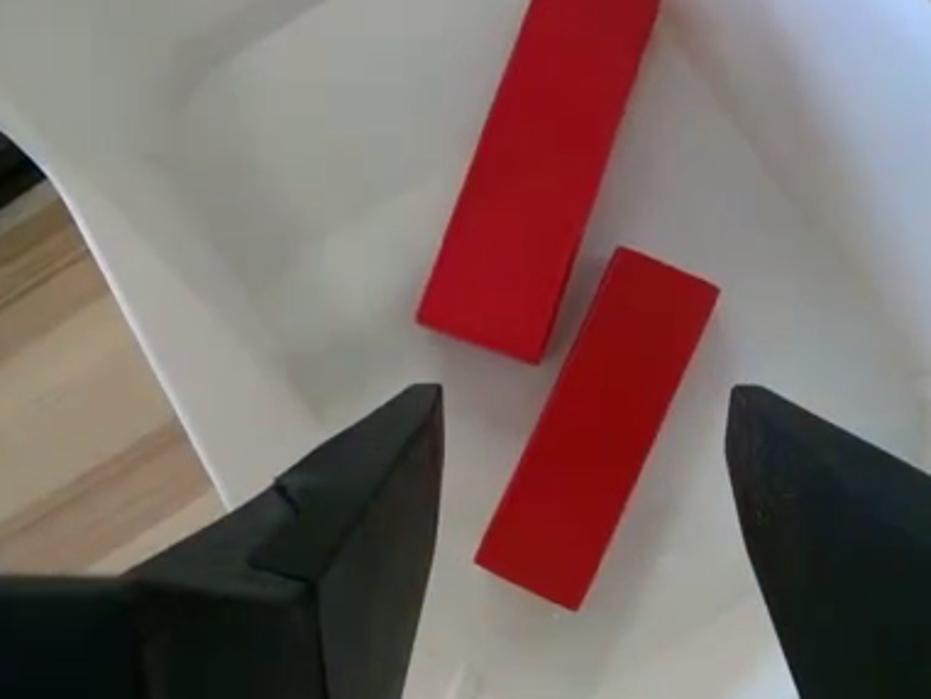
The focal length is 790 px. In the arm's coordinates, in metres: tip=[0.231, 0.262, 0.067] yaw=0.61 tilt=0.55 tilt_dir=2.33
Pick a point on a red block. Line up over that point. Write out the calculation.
Red block: at (538, 162)
Going straight down, the gripper lands at: (602, 432)
Offset right in the picture ≈ -0.013 m
Offset up in the picture ≈ 0.062 m
Picture right, in the arm's axes = (cos(yaw), sin(yaw)) = (cos(0.61), sin(0.61)) = (0.820, 0.573)
Picture up, in the arm's axes = (-sin(yaw), cos(yaw)) = (-0.573, 0.820)
Move = offset right × picture right + offset up × picture up = -0.013 × (0.820, 0.573) + 0.062 × (-0.573, 0.820) = (-0.046, 0.043) m
Target = tip + move = (0.231, 0.262) + (-0.046, 0.043) = (0.185, 0.305) m
Length of the move = √((-0.046)² + 0.043²) = 0.063 m
Lined up already (within 0.02 m)? 0.063 ≥ 0.02, so no
